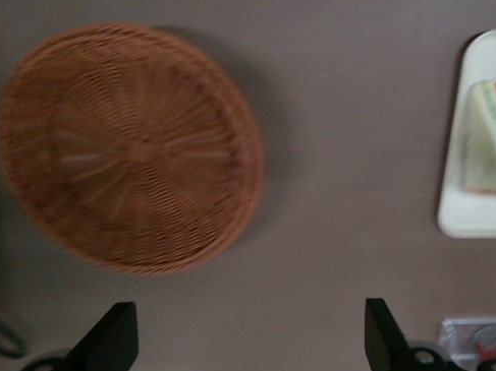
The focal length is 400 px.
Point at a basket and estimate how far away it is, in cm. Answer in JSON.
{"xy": [130, 148], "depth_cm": 47.2}
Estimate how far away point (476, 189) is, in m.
0.508
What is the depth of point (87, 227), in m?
0.487
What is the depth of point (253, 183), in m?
0.449
